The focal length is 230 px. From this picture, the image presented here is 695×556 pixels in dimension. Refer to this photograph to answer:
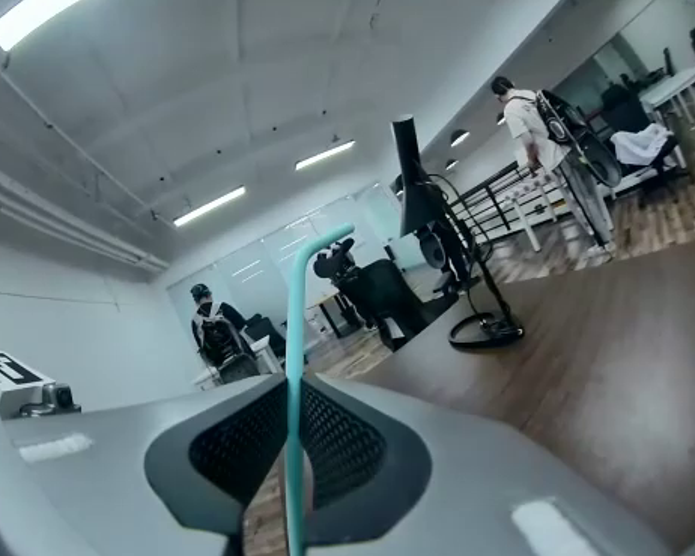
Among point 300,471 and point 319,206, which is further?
point 319,206

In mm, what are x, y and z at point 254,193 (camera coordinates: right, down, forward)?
(-1802, -1703, 4090)

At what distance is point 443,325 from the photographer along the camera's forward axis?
0.689 meters

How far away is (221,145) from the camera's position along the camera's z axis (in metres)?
2.809

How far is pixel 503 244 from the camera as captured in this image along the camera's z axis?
333.3 cm

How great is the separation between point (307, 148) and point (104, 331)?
4685mm

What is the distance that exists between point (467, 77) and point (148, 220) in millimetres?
5554

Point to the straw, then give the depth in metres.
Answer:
[294, 380], 0.105 metres

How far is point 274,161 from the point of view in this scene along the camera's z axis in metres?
4.006

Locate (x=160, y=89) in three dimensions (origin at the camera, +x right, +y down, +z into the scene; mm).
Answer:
(-1898, -2041, 1443)

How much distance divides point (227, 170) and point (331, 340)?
348.4 cm

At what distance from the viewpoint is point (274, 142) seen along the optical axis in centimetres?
351.3

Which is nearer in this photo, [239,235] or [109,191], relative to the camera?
[109,191]

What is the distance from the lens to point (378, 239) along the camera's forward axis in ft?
15.517

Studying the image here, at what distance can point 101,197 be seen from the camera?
1761 mm

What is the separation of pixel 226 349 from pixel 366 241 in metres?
3.574

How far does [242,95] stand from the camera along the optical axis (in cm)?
227.0

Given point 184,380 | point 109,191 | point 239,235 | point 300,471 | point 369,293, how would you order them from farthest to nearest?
point 239,235
point 184,380
point 109,191
point 369,293
point 300,471
